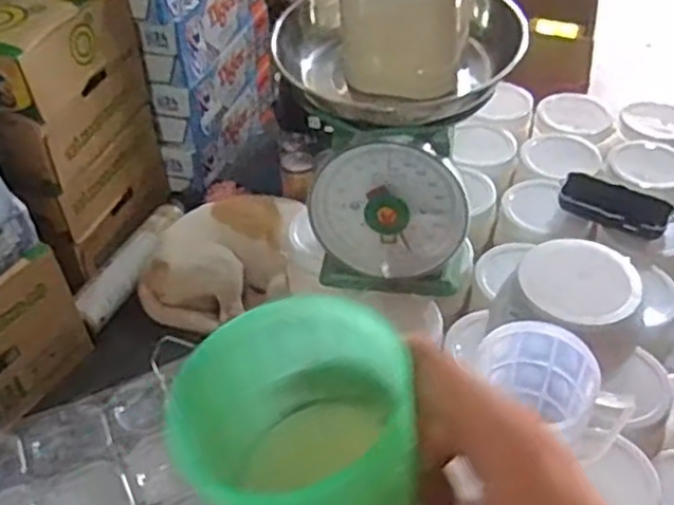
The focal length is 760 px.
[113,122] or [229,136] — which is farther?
[229,136]

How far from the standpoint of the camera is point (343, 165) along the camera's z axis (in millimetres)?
651

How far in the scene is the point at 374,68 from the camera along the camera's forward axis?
57.6 cm

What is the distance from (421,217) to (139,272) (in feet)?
2.285

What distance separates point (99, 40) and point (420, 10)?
756 mm

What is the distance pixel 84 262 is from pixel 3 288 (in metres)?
0.216

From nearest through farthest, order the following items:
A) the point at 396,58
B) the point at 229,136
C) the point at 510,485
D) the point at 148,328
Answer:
1. the point at 510,485
2. the point at 396,58
3. the point at 148,328
4. the point at 229,136

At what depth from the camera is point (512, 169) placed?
859 mm

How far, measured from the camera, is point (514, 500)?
10.11 inches

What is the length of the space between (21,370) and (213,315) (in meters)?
0.282

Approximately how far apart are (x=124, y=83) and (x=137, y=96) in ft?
0.164

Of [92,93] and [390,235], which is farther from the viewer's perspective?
[92,93]

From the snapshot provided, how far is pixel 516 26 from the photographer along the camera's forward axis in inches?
23.47

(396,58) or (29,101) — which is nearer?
(396,58)

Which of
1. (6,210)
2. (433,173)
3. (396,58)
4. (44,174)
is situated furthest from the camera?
(44,174)

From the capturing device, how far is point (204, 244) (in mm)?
1231

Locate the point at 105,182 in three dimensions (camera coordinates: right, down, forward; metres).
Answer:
(-0.376, -0.115, 1.258)

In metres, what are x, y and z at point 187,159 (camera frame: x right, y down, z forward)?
(-0.274, -0.173, 1.414)

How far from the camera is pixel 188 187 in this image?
143.2 cm

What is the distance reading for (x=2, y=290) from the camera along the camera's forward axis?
1.026 metres

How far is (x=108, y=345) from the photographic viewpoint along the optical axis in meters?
1.216

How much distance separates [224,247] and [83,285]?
0.738 feet

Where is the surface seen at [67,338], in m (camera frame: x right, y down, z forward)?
(-0.398, 0.127, 1.154)
